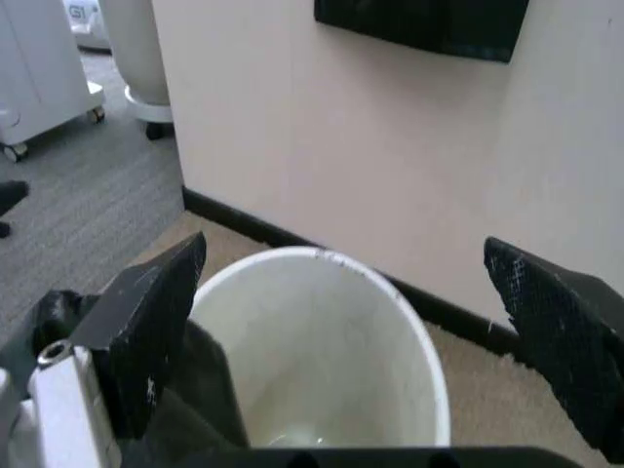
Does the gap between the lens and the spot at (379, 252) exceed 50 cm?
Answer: Yes
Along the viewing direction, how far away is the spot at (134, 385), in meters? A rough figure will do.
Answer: About 0.07 m
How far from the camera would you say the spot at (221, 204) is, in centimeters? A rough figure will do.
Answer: About 84 cm
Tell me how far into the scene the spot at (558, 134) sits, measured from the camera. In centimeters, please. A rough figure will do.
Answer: About 43 cm
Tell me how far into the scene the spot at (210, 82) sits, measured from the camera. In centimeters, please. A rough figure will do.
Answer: About 69 cm
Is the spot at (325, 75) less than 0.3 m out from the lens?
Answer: No
